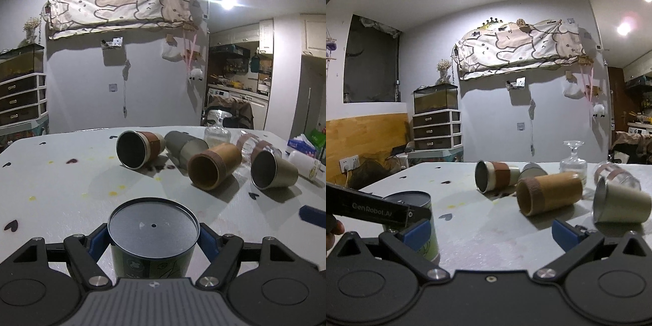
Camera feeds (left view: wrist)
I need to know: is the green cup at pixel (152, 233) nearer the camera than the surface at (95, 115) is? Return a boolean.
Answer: true
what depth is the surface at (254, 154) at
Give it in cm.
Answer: Looks like 42.1 centimetres.
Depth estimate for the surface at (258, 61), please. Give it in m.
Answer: Somewhere near 2.384 metres.
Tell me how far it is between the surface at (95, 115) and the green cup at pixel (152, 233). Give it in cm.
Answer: They're about 122.4 centimetres apart.
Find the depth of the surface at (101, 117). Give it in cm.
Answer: The depth is 121.3 centimetres.
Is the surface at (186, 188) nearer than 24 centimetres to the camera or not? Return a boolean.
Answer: false
